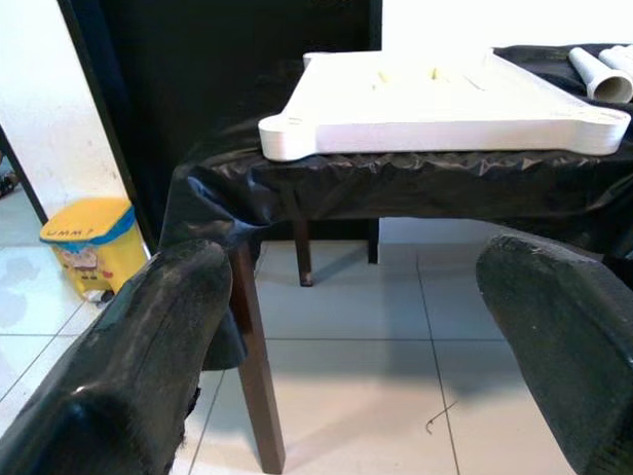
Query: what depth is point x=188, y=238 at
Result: 47.0 centimeters
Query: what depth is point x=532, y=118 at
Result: 42.5 centimeters
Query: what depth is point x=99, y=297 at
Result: 129.1 centimeters
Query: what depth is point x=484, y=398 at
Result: 91.1 centimeters
